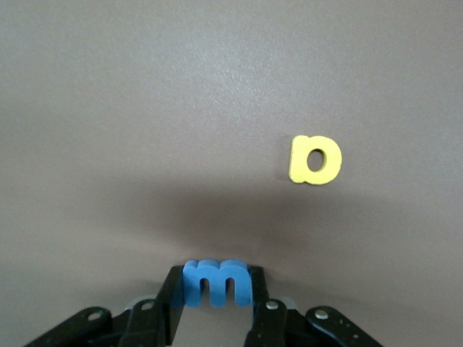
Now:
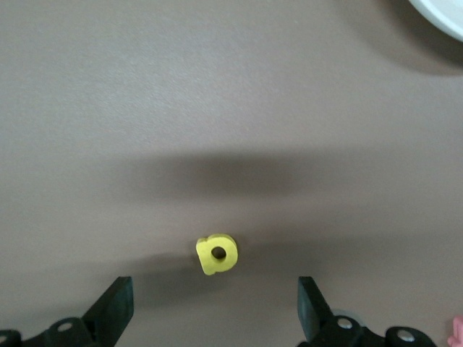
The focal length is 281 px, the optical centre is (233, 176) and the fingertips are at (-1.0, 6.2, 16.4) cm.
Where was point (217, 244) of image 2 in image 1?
[319, 145]
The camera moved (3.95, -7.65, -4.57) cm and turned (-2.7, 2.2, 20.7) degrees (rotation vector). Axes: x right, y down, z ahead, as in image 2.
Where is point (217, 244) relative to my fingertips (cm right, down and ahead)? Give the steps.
Match in image 1: (319, 145)
Lens distortion: small
Corrected for the turn = (319, 145) rotated by (2.7, -2.2, -20.7) degrees = (289, 106)
Shift in y = 106 − 244 = -138 px
Pixels from centre = 106 − 176 = -70 px
Depth = (focal length × move down − pixels from centre × move ahead) ÷ shift = (281 × (-7.65) − (-70) × (-4.57)) ÷ (-138) = (-2149.65 − 319.9) ÷ (-138) = -2469.55 ÷ (-138) = 17.9 cm
Right of the camera = (x − centre x) × depth ÷ focal length = (217 − 233) × 17.9 ÷ 281 = -1.0 cm
Down from the camera = (y − centre y) × depth ÷ focal length = (244 − 176) × 17.9 ÷ 281 = 4.3 cm
Offset = (right, down, depth) − fingertips = (-1.0, 4.3, 17.9) − (-1.0, 6.2, 16.4) = (0.0, -1.9, 1.5) cm
Between the fingers? no
